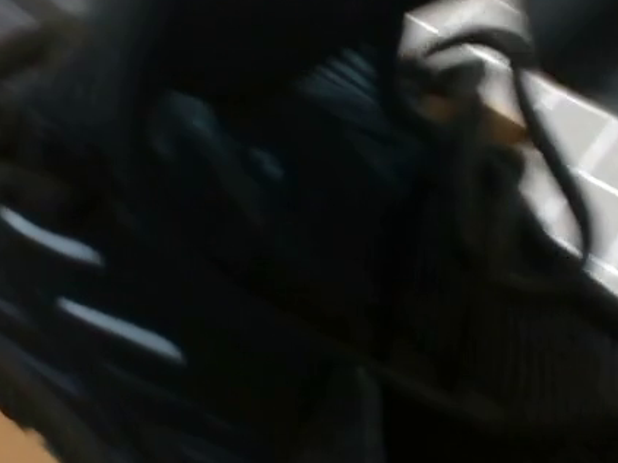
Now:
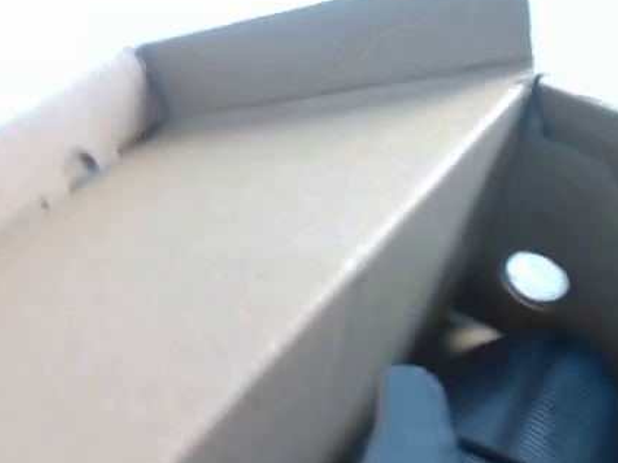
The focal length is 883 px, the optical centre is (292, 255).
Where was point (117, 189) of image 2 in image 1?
out of view
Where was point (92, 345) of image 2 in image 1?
out of view
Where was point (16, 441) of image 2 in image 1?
out of view
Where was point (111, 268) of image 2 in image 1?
out of view
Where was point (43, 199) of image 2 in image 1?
out of view
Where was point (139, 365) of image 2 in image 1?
out of view
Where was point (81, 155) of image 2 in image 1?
out of view
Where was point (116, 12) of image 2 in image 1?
out of view
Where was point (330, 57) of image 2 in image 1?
out of view
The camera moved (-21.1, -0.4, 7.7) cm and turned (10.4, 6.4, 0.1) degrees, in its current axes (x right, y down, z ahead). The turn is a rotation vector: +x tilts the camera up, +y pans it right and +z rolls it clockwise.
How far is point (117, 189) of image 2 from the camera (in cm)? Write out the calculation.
Same point in image 1: out of view, so can't triangulate
Estimated depth: about 38.8 cm
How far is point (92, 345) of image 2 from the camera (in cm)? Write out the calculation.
Same point in image 1: out of view, so can't triangulate
Estimated depth: about 26.2 cm
